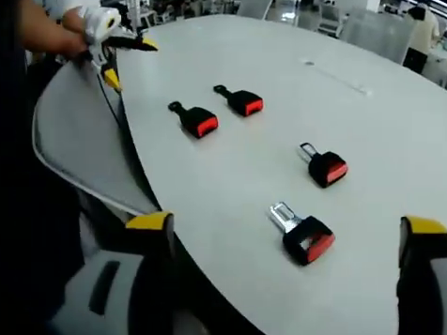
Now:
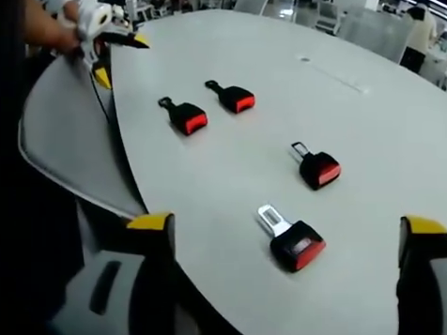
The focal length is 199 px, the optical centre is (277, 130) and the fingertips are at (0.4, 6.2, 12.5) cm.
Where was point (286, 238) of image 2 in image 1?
[297, 233]
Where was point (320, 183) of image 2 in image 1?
[328, 181]
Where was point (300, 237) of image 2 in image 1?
[311, 232]
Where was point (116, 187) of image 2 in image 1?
[130, 187]
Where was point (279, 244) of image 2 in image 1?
[291, 239]
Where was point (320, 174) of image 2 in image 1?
[328, 172]
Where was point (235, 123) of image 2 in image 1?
[244, 126]
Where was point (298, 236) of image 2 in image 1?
[308, 230]
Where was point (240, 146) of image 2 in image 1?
[251, 148]
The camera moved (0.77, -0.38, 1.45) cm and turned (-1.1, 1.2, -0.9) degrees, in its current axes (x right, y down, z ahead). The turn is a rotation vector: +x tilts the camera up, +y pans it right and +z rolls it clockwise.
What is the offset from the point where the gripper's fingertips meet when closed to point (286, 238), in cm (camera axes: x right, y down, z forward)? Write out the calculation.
Same point in image 1: (297, 233)
Lens distortion: too large to triangulate
Depth ≈ 19.4 cm
Right of the camera ≈ 1.0 cm
Down from the camera ≈ 11.8 cm
From the fingertips = (right, down, depth) − fingertips = (1.0, 11.8, 19.4) − (0.4, 6.2, 12.5) = (0.6, 5.6, 6.9) cm
Between the fingers? no
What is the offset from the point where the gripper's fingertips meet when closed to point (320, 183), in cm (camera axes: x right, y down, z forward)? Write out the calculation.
Same point in image 1: (328, 181)
Lens distortion: small
With the camera's turn undone = (328, 181) rotated by (1.1, -1.2, 0.9) degrees = (323, 177)
Parallax in y = 177 − 183 = -6 px, too small to triangulate
Depth ≈ 26.4 cm
Right of the camera ≈ 5.9 cm
Down from the camera ≈ 7.3 cm
From the fingertips = (right, down, depth) − fingertips = (5.9, 7.3, 26.4) − (0.4, 6.2, 12.5) = (5.5, 1.1, 13.9) cm
Between the fingers? no
